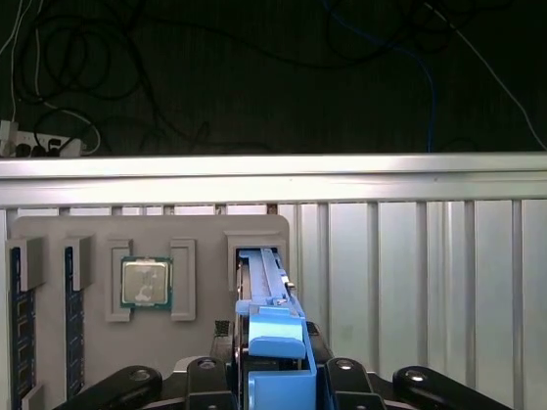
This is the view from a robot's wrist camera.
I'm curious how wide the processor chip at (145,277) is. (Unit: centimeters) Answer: roughly 3.5 cm
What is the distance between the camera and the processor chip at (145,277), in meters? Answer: Depth: 0.279 m.
